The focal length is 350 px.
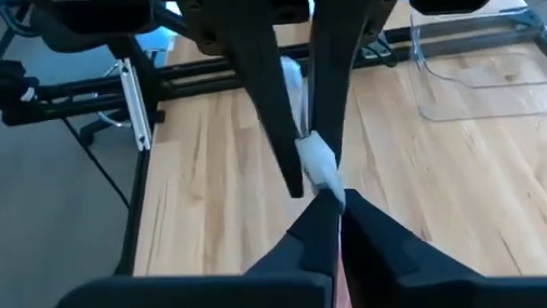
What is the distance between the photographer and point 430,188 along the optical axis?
0.49 meters

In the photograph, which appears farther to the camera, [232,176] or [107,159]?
[107,159]

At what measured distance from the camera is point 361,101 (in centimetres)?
59.9

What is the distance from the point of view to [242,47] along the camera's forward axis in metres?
0.11

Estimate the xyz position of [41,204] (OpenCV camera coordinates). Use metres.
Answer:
(-0.960, 0.210, 1.551)

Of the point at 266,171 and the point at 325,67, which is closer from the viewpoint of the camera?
the point at 325,67

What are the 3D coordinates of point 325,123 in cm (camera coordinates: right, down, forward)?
(1.7, -1.0, 11.1)

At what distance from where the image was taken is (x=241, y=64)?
0.357 feet

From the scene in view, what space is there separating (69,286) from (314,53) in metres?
1.50

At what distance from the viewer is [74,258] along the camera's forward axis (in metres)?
1.38

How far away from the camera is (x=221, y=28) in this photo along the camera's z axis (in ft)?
0.36

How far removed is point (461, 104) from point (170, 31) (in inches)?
24.45

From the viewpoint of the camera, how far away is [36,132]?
5.933 ft

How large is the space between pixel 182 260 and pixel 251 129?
235mm

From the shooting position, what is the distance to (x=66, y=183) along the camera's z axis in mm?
1592

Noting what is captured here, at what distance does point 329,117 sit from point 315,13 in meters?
0.03

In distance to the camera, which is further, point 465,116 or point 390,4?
point 465,116
